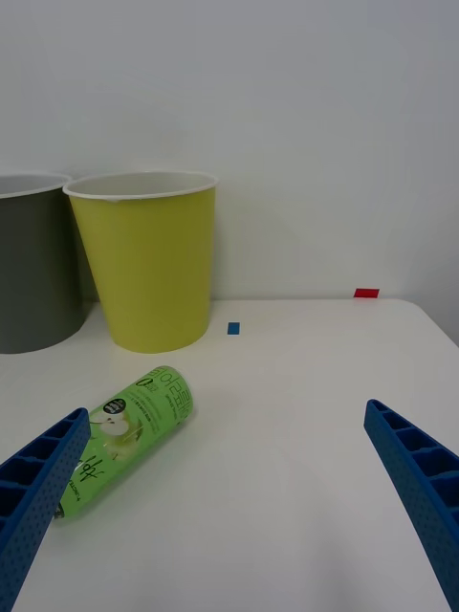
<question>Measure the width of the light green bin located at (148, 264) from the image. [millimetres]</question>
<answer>168 mm</answer>
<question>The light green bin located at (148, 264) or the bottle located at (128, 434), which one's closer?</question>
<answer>the bottle</answer>
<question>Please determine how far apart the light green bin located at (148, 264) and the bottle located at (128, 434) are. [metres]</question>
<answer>0.211 m</answer>
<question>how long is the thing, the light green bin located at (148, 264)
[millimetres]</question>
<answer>276 mm</answer>
